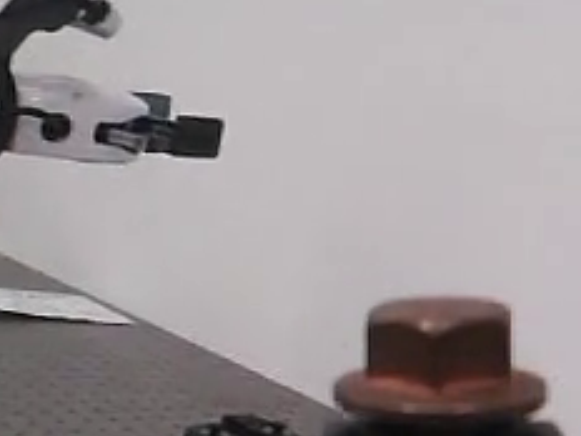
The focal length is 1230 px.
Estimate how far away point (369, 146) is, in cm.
113.9
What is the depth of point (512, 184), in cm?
103.2
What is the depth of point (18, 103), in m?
0.80
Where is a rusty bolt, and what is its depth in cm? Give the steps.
Position in the image: (437, 349)
Edges: (440, 299), (440, 417)
Size in the image = 417 - 299 = 118 px
Physical size ≈ 1.1 cm
Distance from the camera = focal length · physical size / size in the image = 1230 · 1.1 / 118 = 11.5 cm
